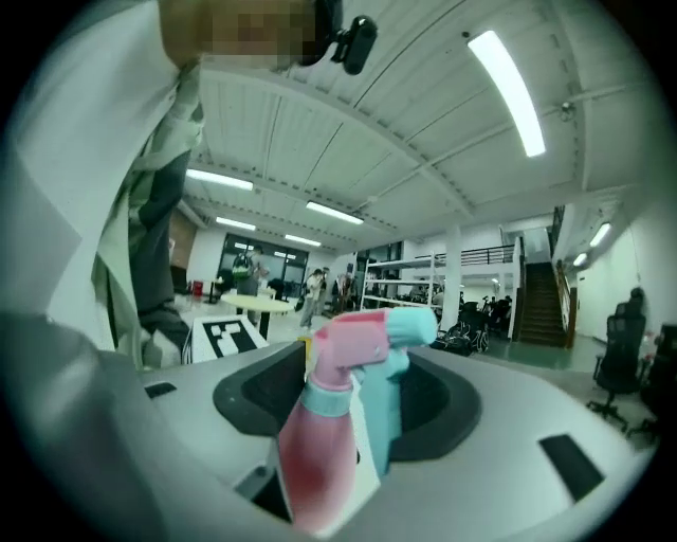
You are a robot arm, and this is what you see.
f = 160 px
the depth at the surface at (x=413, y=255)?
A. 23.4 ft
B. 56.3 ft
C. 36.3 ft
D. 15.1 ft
D.

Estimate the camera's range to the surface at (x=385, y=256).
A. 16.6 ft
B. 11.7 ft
A.

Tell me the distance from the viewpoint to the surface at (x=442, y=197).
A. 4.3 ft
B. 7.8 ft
B.

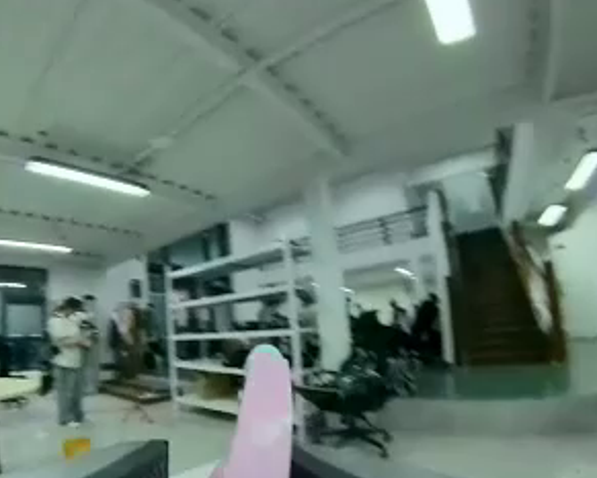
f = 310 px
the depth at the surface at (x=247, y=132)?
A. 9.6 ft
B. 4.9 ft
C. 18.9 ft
A.

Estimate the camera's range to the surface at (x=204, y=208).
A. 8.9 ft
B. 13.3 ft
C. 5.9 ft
B.

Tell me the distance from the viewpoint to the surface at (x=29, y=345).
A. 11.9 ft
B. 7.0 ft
A.

